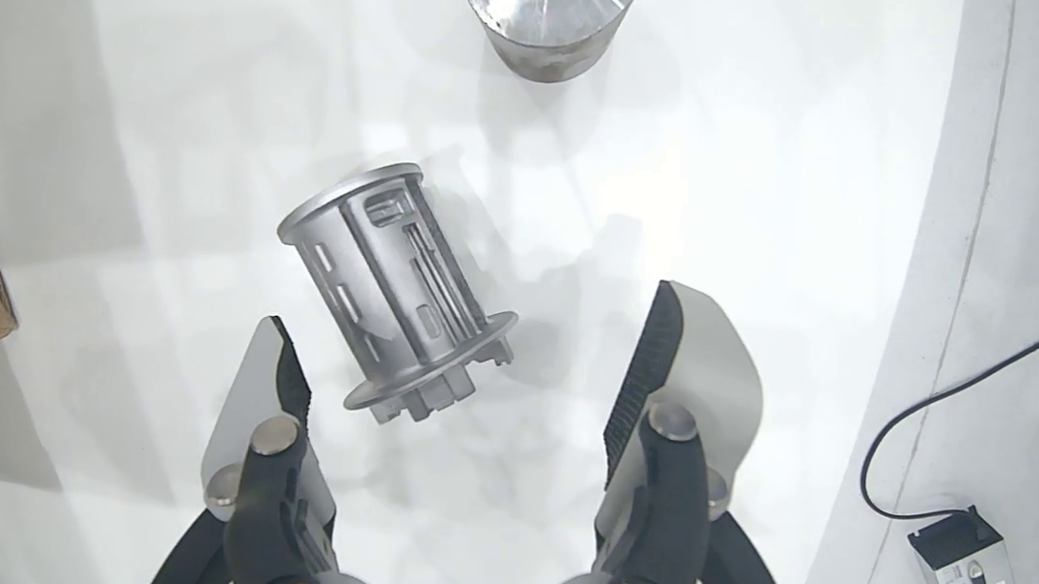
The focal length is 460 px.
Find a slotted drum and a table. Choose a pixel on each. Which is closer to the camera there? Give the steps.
Slotted drum: pixel (400, 279), depth ≈ 12.3 cm
Table: pixel (173, 21), depth ≈ 14.8 cm
Depths: 12.3 < 14.8
Closer: slotted drum
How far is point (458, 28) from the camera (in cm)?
13.6
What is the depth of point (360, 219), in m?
0.12
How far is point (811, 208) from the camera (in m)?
0.14
